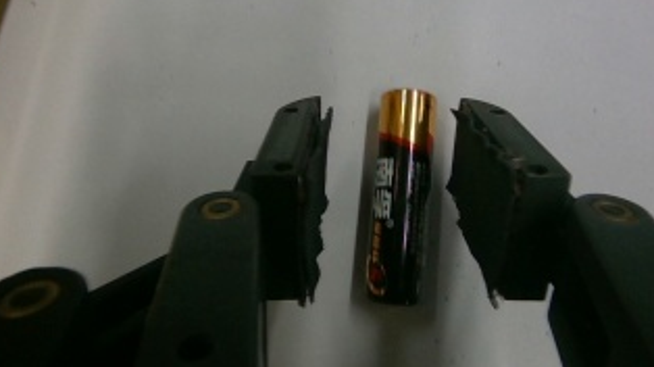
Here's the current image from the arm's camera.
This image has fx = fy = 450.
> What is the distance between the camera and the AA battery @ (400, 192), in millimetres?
104
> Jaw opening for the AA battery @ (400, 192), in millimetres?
13
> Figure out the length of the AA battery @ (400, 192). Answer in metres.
0.050
